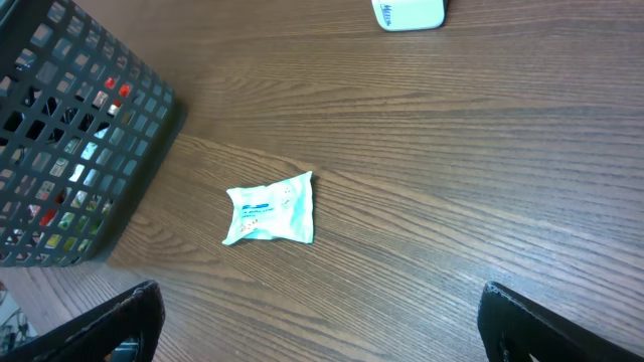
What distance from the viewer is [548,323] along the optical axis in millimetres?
68

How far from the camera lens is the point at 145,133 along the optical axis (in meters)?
0.54

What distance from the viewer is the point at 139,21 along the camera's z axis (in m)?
0.89

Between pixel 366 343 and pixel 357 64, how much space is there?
349 millimetres

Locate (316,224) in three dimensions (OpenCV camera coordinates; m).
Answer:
(-0.003, 0.055, 0.395)

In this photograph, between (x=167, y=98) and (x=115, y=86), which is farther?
(x=167, y=98)

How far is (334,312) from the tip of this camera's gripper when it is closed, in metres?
0.27

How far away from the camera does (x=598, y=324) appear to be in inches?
9.71

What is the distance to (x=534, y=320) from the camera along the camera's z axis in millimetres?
71

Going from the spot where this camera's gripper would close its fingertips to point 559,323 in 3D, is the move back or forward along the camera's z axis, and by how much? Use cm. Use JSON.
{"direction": "back", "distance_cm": 2.7}

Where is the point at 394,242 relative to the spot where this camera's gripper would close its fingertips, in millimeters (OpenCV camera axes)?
(80, 32, 247)

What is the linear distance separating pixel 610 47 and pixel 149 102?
0.60 m

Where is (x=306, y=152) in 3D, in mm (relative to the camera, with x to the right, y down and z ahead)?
(-17, -37, 442)

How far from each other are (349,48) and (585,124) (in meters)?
0.30

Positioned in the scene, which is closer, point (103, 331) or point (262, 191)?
point (103, 331)

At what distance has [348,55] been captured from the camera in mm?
470

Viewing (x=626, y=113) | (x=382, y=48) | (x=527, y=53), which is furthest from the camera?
(x=382, y=48)

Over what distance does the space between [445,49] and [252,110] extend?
11.67 inches

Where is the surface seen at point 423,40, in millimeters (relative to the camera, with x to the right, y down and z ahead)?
(134, -179, 418)

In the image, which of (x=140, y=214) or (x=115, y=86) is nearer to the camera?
(x=115, y=86)

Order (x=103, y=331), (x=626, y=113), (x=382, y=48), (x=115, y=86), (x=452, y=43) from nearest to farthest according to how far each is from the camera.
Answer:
(x=103, y=331), (x=626, y=113), (x=452, y=43), (x=382, y=48), (x=115, y=86)

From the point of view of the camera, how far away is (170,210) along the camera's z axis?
0.53m

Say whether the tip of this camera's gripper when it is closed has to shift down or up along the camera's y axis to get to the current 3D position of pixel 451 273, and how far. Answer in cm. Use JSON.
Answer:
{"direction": "down", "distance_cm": 5.4}

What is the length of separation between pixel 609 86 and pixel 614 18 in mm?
78

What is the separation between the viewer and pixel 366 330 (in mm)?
324

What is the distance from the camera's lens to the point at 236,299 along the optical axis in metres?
0.41

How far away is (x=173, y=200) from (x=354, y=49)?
0.37m
